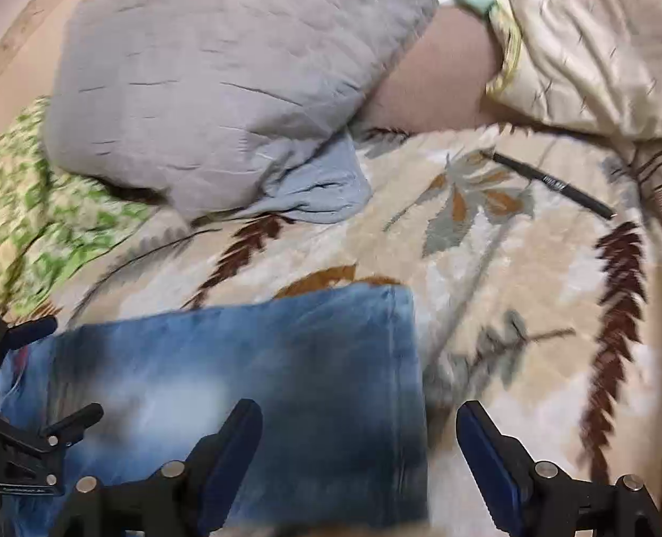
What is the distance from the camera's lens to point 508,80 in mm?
281

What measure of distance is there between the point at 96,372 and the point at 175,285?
130 millimetres

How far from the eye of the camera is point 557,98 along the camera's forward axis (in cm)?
26.5

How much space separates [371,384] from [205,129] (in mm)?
253

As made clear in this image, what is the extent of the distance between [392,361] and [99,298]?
0.359 m

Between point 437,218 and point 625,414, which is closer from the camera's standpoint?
point 625,414

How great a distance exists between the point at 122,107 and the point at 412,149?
1.078 feet

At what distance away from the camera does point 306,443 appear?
17.2 cm

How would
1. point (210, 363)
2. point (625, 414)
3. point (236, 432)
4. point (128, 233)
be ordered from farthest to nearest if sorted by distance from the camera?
1. point (128, 233)
2. point (210, 363)
3. point (625, 414)
4. point (236, 432)

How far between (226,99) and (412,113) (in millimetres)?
215

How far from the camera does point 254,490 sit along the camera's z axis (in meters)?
0.162

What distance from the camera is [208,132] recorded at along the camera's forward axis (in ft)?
0.864

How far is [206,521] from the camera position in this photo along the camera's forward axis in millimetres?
55

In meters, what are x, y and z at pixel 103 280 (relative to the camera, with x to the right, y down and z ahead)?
(-0.295, 0.004, 0.349)

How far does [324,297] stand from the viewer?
0.233 m

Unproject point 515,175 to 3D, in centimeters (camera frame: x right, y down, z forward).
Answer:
(18.1, -10.0, 28.2)

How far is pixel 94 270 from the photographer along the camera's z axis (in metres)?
0.369

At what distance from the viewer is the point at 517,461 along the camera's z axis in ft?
0.207

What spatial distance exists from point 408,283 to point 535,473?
0.188m

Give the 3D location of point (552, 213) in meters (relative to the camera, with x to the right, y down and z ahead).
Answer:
(0.196, -0.057, 0.244)

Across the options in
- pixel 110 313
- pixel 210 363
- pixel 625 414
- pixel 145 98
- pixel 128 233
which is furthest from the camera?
pixel 128 233

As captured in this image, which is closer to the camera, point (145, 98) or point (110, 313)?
point (145, 98)
